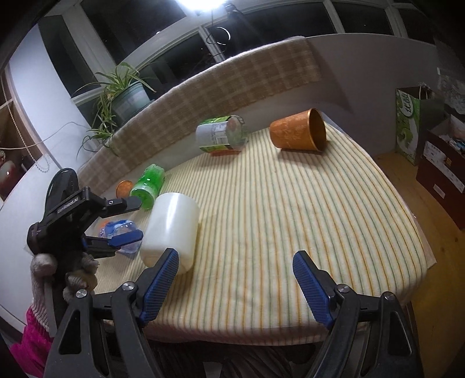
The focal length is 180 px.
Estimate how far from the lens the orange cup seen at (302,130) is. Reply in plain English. Maybe 23.8 cm.
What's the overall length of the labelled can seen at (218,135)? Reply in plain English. Roughly 11.8 cm at its longest.
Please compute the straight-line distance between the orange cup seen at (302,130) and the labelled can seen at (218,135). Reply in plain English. That's roughly 17.4 cm.
